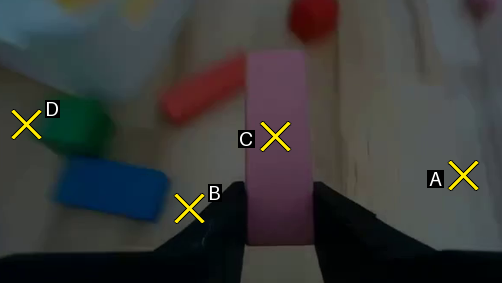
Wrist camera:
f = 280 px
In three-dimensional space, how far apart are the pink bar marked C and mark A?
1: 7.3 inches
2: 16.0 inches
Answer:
1
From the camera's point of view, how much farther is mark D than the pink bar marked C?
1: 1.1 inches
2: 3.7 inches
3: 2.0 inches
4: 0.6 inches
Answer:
2
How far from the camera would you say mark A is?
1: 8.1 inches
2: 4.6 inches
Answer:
1
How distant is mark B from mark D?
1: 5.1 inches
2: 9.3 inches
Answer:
1
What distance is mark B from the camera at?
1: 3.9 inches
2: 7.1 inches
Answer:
2
